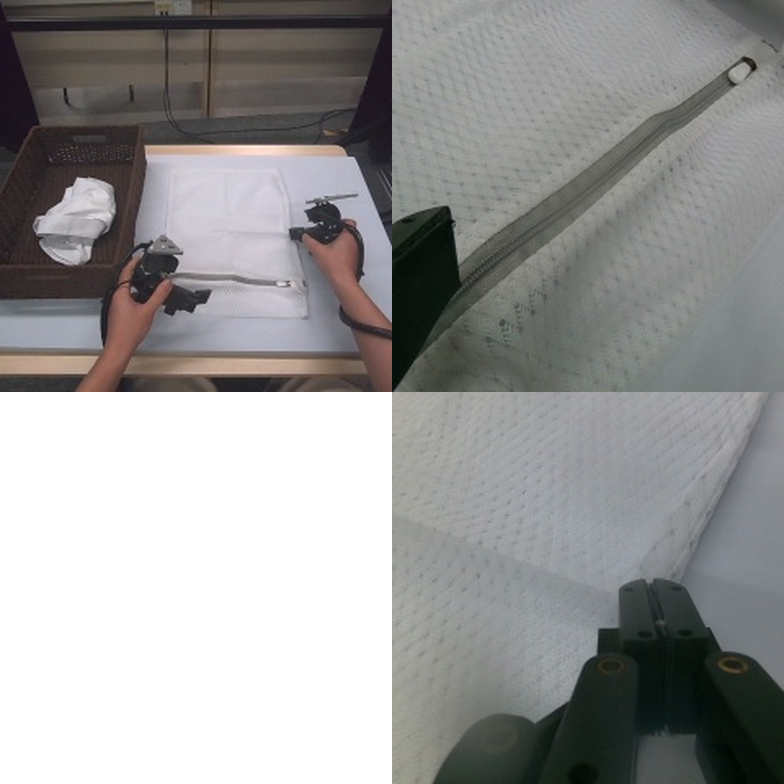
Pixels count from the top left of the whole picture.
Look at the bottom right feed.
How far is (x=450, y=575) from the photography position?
0.429 feet

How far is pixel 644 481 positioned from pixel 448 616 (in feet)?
0.278

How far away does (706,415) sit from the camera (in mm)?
141

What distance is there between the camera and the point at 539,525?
13.8 centimetres

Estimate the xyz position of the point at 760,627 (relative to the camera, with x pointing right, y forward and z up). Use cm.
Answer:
(5.2, 10.3, -1.2)

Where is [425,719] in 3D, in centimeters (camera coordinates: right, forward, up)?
(-4.5, 10.3, -3.7)

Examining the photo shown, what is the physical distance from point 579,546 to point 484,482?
6.4 centimetres

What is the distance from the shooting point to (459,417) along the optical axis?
179 mm

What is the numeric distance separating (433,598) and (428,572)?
0.012 meters

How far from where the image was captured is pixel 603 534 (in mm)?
128

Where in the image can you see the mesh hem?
(663,559)

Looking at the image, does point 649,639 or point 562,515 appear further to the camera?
point 562,515

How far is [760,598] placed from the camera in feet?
0.348

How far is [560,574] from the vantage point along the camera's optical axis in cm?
12.1

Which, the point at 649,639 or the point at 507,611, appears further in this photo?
the point at 507,611

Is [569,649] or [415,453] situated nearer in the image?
[569,649]

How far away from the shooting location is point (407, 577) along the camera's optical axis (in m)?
0.135

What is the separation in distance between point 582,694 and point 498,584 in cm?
7.2
